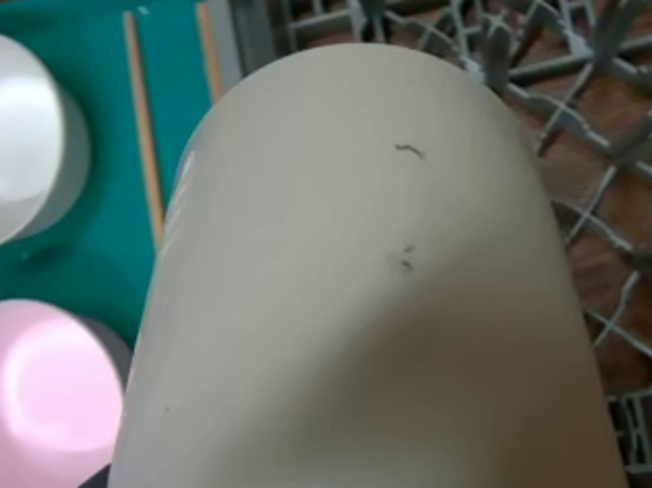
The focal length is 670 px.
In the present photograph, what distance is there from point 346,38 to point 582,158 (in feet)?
0.47

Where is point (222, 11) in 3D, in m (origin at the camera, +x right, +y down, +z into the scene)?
(-0.042, -0.096, 0.281)

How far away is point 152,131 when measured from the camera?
0.40 m

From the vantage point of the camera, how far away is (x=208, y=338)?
0.07m

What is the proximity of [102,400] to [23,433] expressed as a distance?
0.05 m

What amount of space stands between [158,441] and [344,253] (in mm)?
28

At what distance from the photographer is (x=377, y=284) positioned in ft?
0.24

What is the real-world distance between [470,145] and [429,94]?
13 mm

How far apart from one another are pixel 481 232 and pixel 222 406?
0.120ft

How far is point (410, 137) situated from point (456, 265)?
0.02 m

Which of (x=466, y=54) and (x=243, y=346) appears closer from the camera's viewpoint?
(x=243, y=346)

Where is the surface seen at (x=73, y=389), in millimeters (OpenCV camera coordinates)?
(-143, 83, 387)

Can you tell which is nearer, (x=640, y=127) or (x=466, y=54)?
(x=640, y=127)

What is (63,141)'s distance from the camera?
1.159ft

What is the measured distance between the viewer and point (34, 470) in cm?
38.3

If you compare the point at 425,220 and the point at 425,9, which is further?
the point at 425,9

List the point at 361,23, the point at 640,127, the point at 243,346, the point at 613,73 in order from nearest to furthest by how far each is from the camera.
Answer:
the point at 243,346, the point at 640,127, the point at 613,73, the point at 361,23

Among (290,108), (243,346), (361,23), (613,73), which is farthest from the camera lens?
(361,23)

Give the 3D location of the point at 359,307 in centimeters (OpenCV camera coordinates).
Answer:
(0.4, 0.7, 7.0)

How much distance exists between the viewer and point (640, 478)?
1.022 ft

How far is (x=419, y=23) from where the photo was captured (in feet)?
1.14

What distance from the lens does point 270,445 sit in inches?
2.43

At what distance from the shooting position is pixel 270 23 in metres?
0.33
